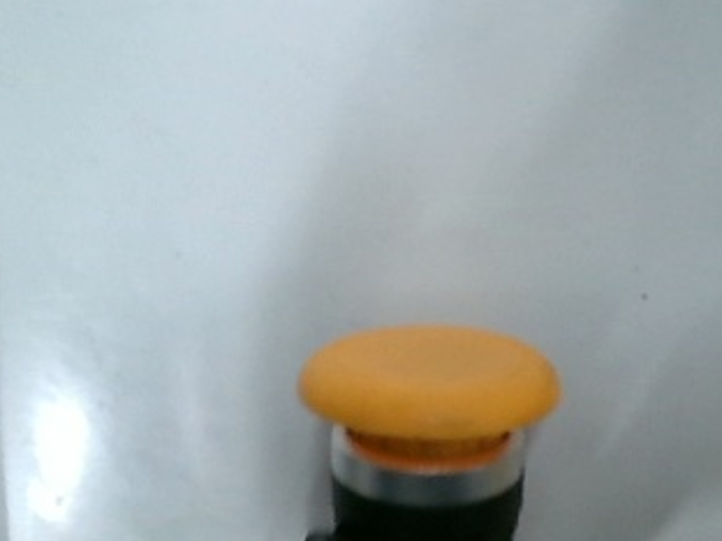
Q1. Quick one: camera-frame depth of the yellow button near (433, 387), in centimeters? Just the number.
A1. 13.2

